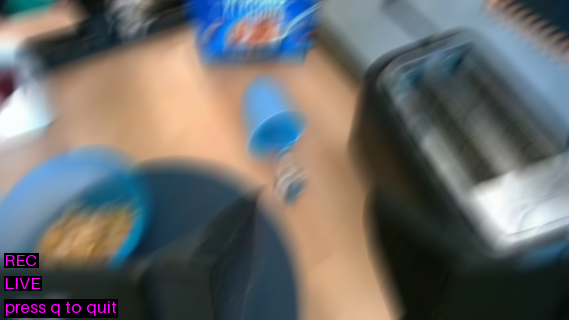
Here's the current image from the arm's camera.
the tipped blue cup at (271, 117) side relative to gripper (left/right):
Left
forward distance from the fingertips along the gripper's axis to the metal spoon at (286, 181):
11.2in
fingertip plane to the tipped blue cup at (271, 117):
11.5in
